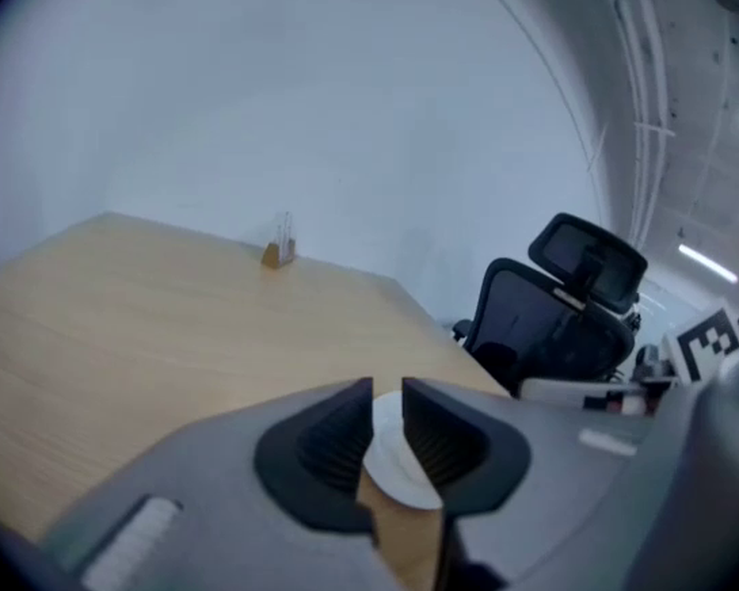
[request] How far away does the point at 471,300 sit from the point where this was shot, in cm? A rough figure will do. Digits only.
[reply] 103
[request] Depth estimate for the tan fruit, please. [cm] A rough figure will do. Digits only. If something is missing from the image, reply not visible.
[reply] not visible
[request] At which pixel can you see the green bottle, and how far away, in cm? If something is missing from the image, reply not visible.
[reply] not visible
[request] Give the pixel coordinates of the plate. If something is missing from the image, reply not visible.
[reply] 400,469
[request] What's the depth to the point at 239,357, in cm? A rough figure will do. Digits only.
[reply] 24
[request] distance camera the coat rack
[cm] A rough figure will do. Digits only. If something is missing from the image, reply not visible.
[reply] not visible
